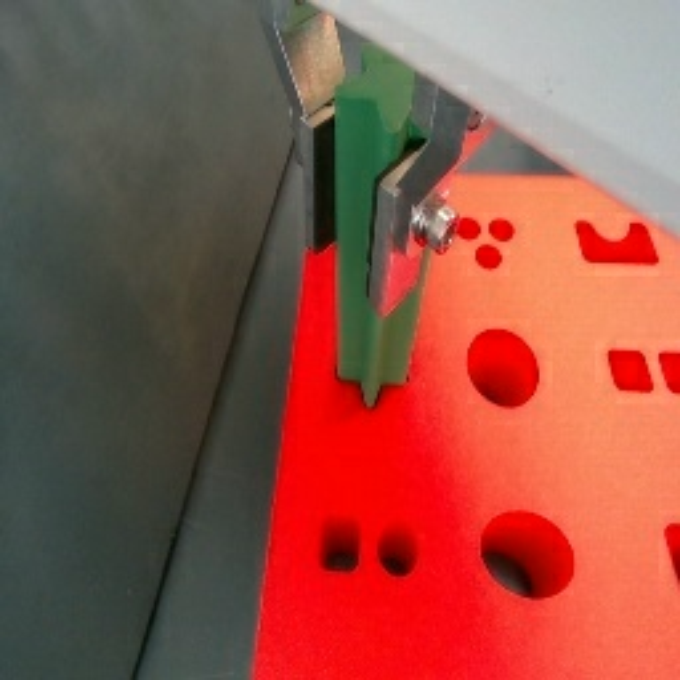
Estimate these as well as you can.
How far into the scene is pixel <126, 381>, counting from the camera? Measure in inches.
Somewhere near 8.9 inches.
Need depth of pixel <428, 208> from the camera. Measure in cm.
11.3 centimeters, roughly.
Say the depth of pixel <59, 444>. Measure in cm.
I'd estimate 19.9 centimeters.
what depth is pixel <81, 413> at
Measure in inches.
Roughly 8.2 inches.
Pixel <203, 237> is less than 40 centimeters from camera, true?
Yes
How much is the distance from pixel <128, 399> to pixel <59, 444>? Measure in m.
Best guess: 0.037 meters.
